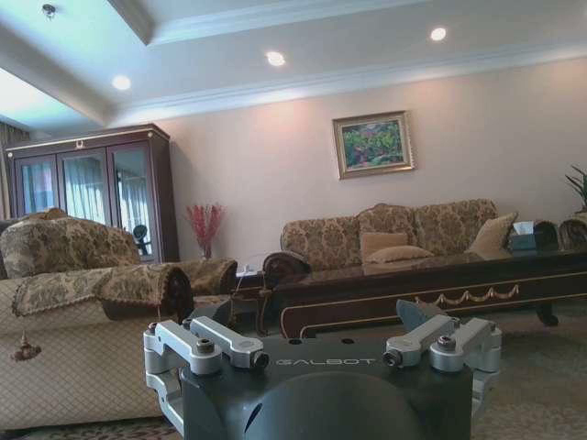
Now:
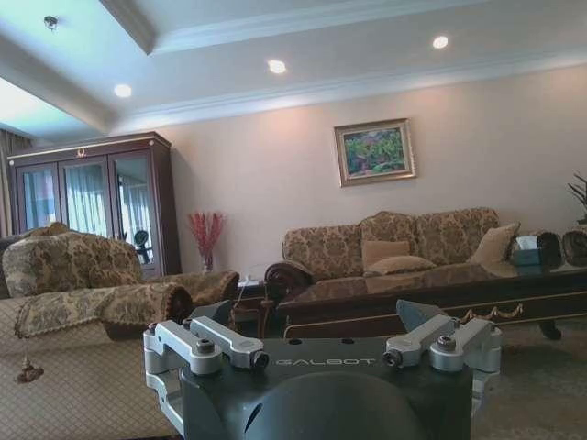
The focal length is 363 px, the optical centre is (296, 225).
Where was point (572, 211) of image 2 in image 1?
[570, 202]
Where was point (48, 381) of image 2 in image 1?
[45, 361]
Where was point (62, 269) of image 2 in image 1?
[60, 251]
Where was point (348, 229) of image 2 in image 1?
[347, 221]
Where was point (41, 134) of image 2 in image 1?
[40, 126]
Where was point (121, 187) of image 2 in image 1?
[120, 180]
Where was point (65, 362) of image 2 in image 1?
[63, 342]
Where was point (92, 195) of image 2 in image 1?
[90, 188]
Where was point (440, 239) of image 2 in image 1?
[439, 230]
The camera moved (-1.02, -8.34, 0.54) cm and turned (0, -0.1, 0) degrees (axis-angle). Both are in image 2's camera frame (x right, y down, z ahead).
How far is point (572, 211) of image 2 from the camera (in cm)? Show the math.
In image 1: (570, 202)
Lens distortion: small
Without the rotation = (570, 202) rotated by (0, 0.1, 0) degrees = (571, 202)
Disparity in y = 202 - 211 = -9 px, too small to triangulate
Estimated depth ≈ 363.9 cm
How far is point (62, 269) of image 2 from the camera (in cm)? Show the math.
In image 1: (60, 251)
Lens distortion: small
Without the rotation = (60, 251) rotated by (0, 0.1, 0) degrees = (61, 251)
Disparity in y = 251 - 269 = -18 px
Pixels from centre = 251 - 225 = 26 px
Depth = (focal length * move down - pixels from centre * move ahead) / disparity = (363 * (-8.34) - 26 * 0.54) / (-18) = (-3027.42 - 14.04) / (-18) = -3041.46 / (-18) = 169.0 cm
